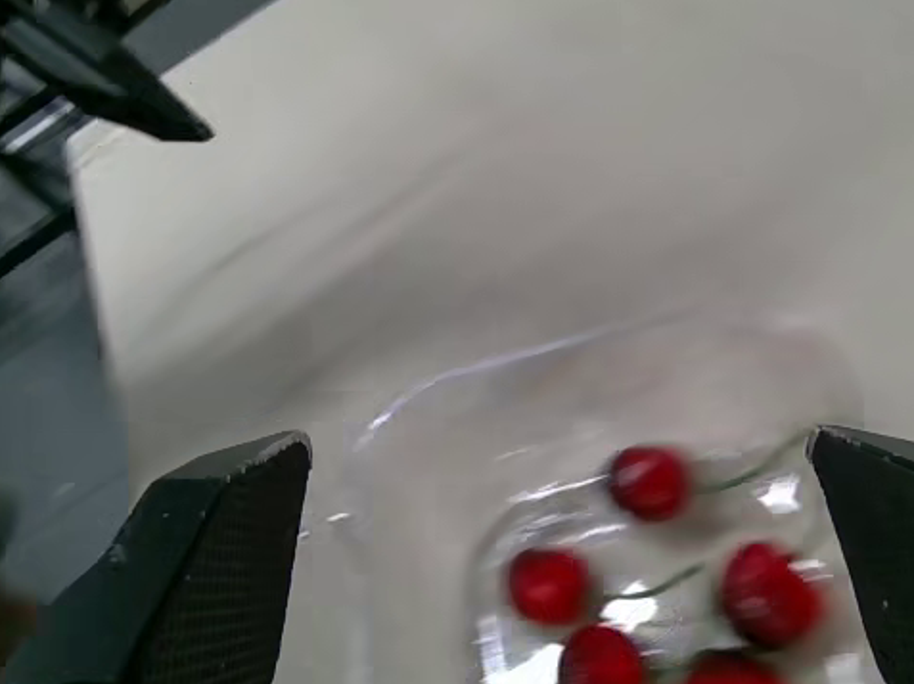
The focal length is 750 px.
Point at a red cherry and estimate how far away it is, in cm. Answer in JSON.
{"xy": [600, 677], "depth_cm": 21.7}
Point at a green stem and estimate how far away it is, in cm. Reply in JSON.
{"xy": [750, 476], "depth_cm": 26.1}
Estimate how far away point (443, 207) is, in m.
0.408
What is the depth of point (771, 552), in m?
0.220
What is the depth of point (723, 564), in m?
0.250
